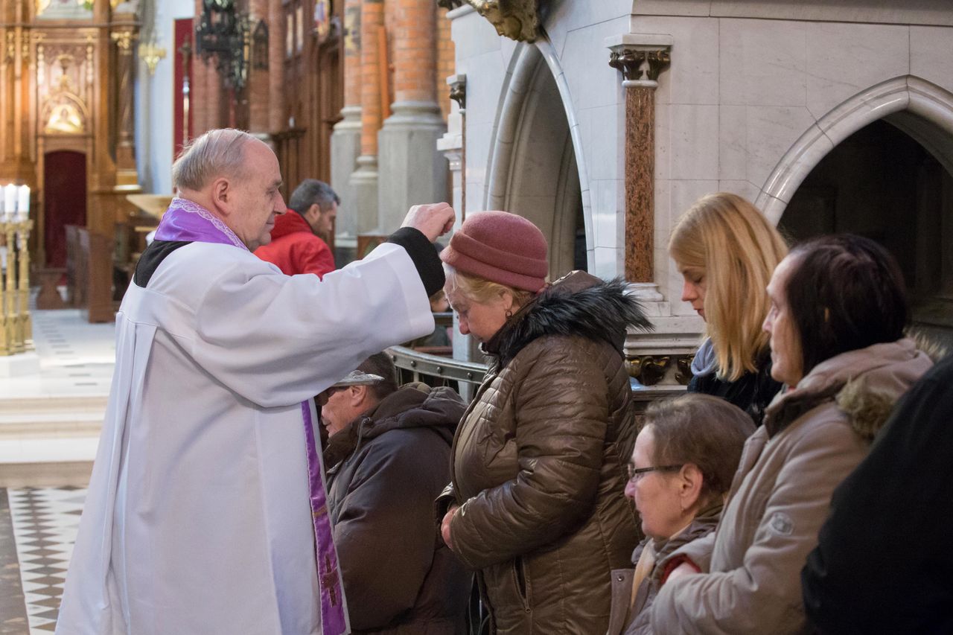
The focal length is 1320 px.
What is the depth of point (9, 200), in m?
12.016
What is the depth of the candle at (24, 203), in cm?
1202.3
